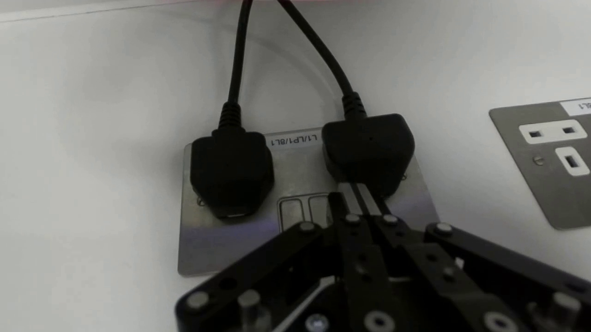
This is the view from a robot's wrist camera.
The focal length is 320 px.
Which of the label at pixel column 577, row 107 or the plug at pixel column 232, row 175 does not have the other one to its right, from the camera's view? the label
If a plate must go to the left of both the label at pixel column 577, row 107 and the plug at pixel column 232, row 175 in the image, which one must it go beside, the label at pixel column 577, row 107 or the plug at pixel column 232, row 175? the plug
